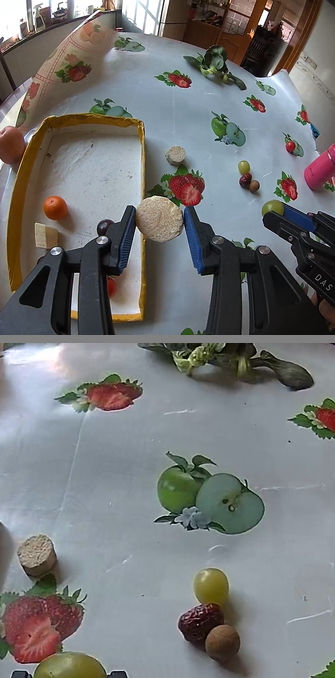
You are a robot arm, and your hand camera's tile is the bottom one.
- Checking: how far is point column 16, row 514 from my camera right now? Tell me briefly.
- I'd estimate 31.1 centimeters.
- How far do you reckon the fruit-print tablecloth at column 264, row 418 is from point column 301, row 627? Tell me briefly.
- About 22.6 centimeters.
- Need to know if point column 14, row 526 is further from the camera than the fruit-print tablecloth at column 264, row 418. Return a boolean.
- False
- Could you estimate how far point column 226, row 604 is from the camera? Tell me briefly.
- 24.1 centimeters.
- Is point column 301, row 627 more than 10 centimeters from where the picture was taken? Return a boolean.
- True
